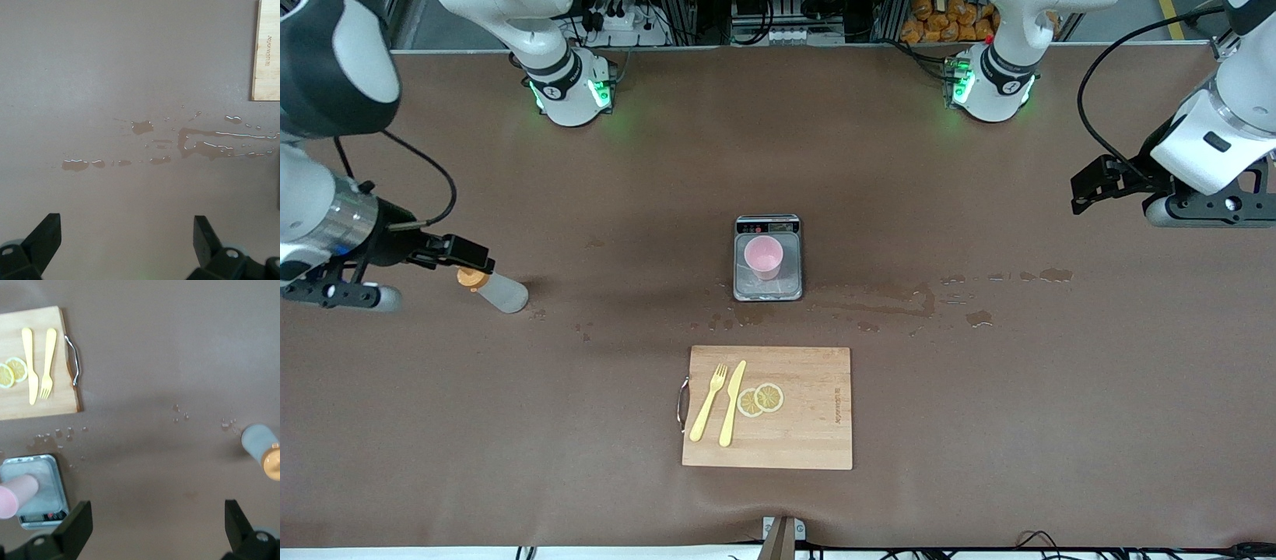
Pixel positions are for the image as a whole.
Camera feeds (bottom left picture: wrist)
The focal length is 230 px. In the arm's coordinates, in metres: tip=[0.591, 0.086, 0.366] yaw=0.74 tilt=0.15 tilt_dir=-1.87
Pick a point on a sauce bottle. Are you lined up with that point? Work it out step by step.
Sauce bottle: pixel (259, 444)
Where the gripper would land: (189, 415)
Error right in the image ~ 0.140 m
Error up in the image ~ -0.037 m
Image right, in the arm's axes = (cos(yaw), sin(yaw)) = (cos(0.74), sin(0.74)) = (0.738, 0.674)
Image up, in the arm's axes = (-sin(yaw), cos(yaw)) = (-0.674, 0.738)
Move = error right * image right + error up * image up = 0.140 * (0.738, 0.674) + (-0.037) * (-0.674, 0.738) = (0.128, 0.067) m
New position = tip + move = (0.591, 0.086) + (0.128, 0.067) = (0.719, 0.153) m
Distance to move = sqrt(0.128**2 + 0.067**2) = 0.144 m
Lined up (within 0.02 m)? 0.144 >= 0.02, so no
